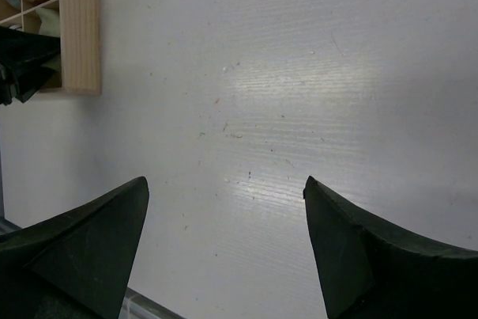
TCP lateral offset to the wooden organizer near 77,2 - 19.5 centimeters to the left.
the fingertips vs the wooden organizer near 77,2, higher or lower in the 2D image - Lower.
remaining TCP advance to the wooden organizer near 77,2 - 30.1 centimeters.
